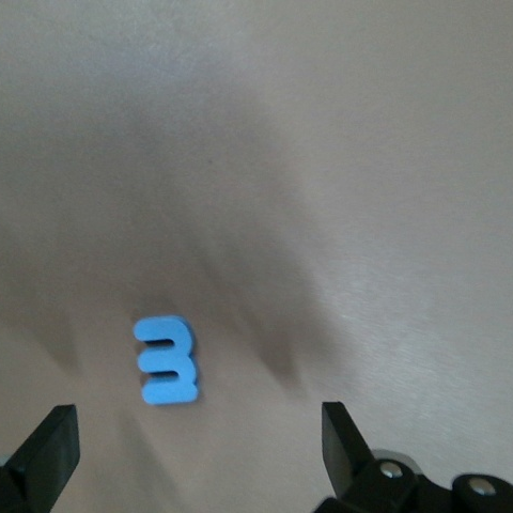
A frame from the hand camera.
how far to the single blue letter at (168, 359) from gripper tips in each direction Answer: 1.4 centimeters to the left, 1.6 centimeters up, 1.3 centimeters forward
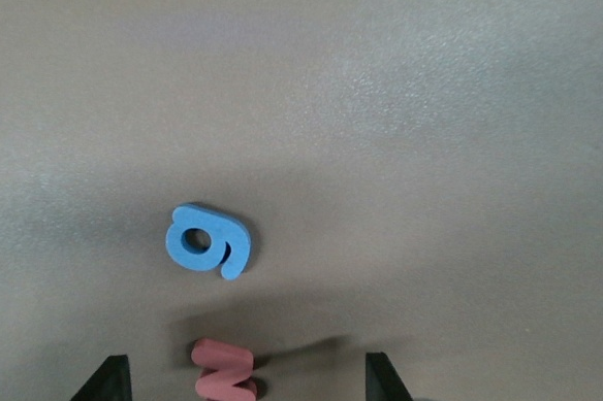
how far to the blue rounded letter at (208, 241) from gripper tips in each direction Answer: 1.6 centimeters to the left, 4.9 centimeters up, 0.3 centimeters forward
